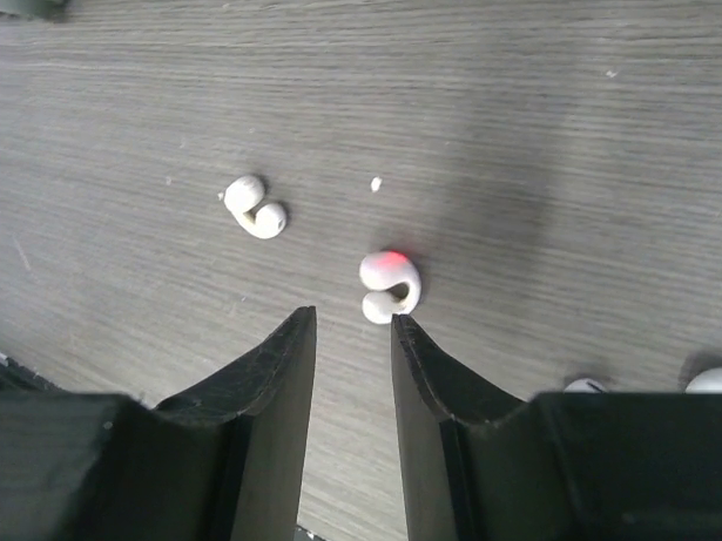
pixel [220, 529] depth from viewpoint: 2.4 in
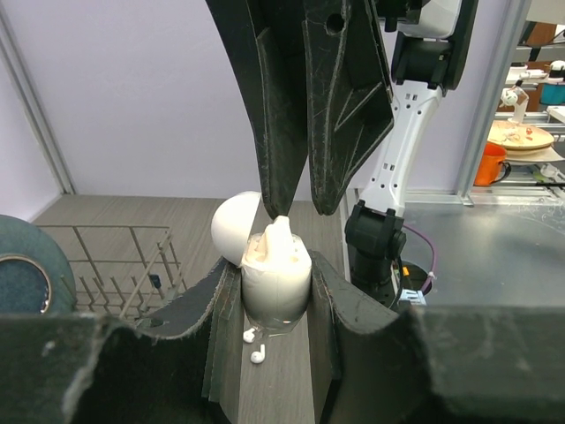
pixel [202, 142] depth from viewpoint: 32.4 in
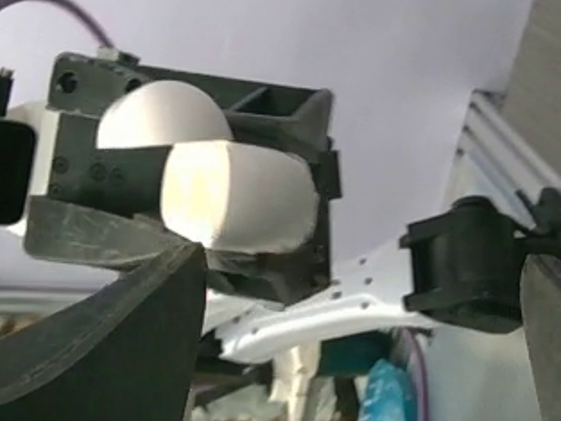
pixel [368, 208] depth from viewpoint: 33.2 in
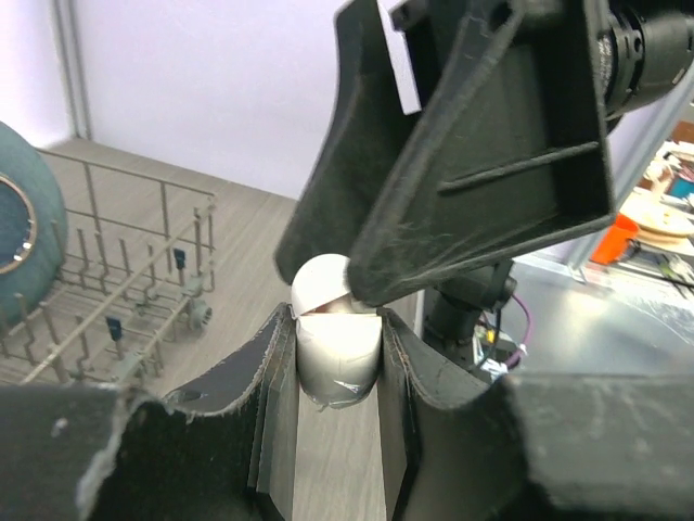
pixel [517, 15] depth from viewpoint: 4.2 in
